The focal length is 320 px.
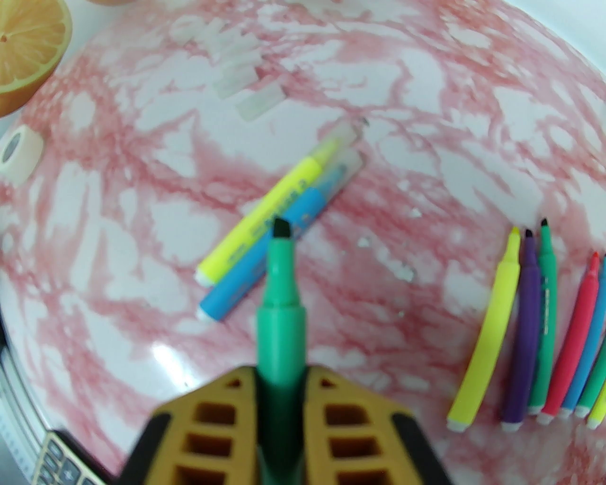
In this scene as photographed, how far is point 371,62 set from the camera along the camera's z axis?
0.226 meters

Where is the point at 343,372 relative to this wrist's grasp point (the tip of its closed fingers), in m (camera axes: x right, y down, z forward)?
(0.030, 0.027, 0.064)

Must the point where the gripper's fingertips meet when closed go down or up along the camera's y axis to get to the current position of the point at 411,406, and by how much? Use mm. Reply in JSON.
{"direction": "down", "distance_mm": 47}

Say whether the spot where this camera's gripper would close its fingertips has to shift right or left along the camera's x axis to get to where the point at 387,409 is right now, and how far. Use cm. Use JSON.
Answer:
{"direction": "right", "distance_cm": 2.2}

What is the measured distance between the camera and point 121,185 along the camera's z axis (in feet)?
0.744

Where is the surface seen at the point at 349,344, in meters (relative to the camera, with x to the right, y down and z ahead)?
(0.035, 0.061, 0.158)

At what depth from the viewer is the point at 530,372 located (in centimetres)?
11.5

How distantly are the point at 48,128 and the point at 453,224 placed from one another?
1.435 ft

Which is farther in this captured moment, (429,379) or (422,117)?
(422,117)

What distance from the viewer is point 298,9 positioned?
27.3 centimetres

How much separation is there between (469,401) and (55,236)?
1.083ft

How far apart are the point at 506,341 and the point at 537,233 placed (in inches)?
2.92

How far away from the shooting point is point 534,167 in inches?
6.62

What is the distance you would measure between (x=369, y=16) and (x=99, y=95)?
0.995 ft

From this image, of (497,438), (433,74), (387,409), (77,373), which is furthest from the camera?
(433,74)

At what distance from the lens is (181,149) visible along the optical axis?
0.226m

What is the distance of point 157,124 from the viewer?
9.56 inches

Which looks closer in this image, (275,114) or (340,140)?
(340,140)

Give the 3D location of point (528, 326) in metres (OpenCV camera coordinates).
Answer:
(0.137, 0.054, 0.126)

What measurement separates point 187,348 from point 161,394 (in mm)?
37

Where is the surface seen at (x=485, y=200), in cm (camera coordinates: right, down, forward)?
(12.8, -1.8, 17.0)

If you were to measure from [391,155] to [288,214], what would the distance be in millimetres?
79

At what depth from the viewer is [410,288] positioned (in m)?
0.162

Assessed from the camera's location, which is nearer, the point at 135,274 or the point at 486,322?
the point at 486,322

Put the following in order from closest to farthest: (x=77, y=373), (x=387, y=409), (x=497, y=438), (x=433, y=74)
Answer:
(x=387, y=409) → (x=497, y=438) → (x=77, y=373) → (x=433, y=74)

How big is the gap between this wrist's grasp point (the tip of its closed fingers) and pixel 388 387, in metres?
0.085

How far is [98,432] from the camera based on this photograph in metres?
0.160
